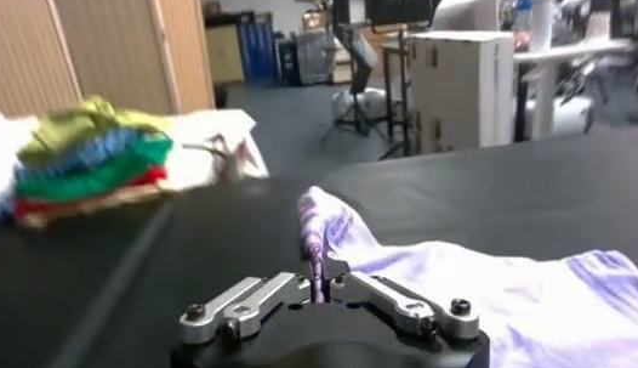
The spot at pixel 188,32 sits 86 inches from the camera.
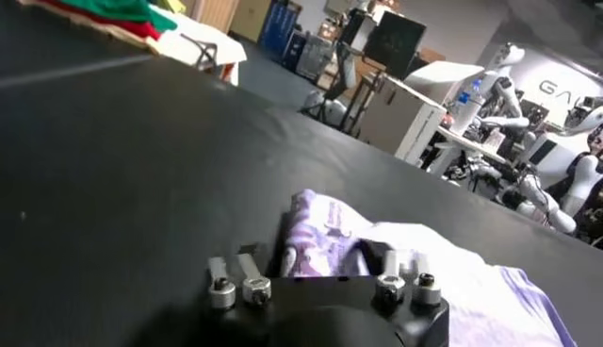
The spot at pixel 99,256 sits 7 inches from the camera.
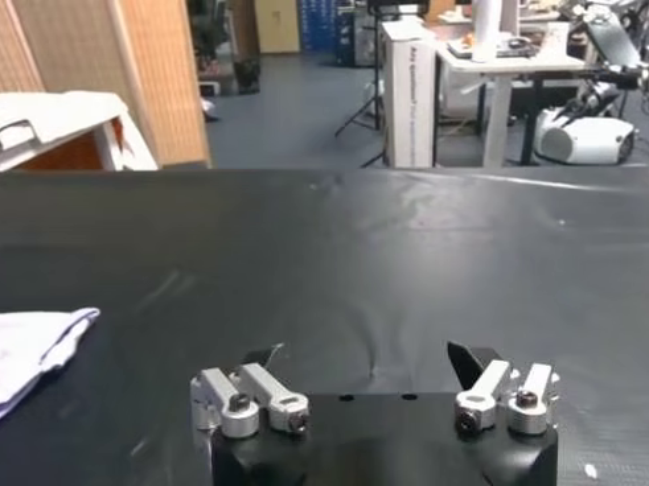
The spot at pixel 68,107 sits 41 inches from the camera.
